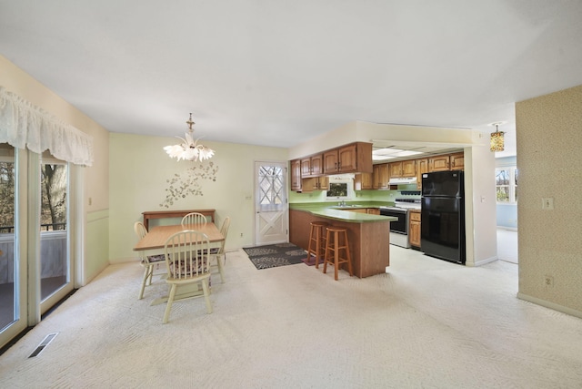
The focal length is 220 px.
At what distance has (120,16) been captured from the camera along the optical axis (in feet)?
4.34

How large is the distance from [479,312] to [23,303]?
4568mm

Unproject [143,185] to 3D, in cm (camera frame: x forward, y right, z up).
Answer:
(412, -283, 17)

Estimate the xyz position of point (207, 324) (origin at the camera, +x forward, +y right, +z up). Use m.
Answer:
(2.12, -0.82, -1.28)

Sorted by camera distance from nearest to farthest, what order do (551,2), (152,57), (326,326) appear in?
1. (551,2)
2. (152,57)
3. (326,326)

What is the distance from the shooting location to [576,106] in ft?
7.35

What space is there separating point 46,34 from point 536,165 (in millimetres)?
4701

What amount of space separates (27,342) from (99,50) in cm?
253

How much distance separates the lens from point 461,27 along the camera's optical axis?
1.42 metres

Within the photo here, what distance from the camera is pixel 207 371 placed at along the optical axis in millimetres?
1573

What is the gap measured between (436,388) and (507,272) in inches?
126

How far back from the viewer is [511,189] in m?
6.61

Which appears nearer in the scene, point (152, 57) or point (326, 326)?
point (152, 57)

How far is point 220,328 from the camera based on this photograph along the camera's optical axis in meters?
2.06

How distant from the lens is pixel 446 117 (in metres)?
3.14

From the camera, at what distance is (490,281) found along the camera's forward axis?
309cm

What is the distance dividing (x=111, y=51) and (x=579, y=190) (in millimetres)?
4534

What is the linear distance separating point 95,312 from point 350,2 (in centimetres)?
358

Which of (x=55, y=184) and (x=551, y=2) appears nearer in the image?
(x=551, y=2)

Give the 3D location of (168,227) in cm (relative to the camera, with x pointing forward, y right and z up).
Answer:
(350, -199, -53)

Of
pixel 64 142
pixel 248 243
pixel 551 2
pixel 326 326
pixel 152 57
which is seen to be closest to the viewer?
pixel 551 2

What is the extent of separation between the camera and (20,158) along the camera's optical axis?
2.00m
